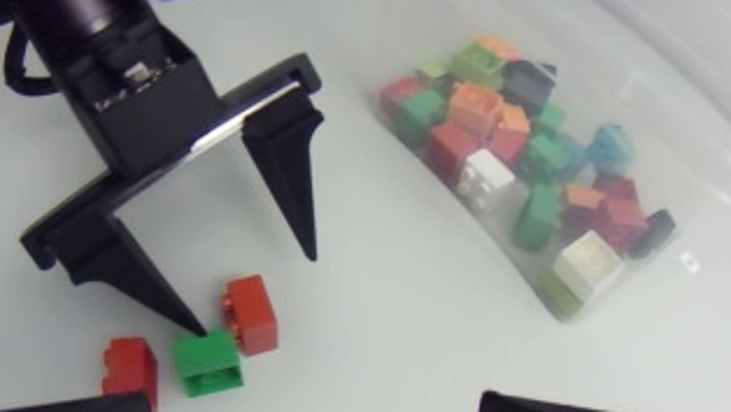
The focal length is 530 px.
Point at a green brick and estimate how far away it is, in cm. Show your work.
Pixel: (206, 354)
Edges: (175, 369), (239, 355)
Size in the image = √((239 - 175)² + (369 - 355)²) = 66 px
True size ≈ 3.3 cm
Depth = focal length · true size / size in the image = 530 · 3.3 / 66 = 26.5 cm
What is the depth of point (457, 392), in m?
0.287
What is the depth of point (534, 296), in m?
0.324
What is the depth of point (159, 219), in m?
0.341
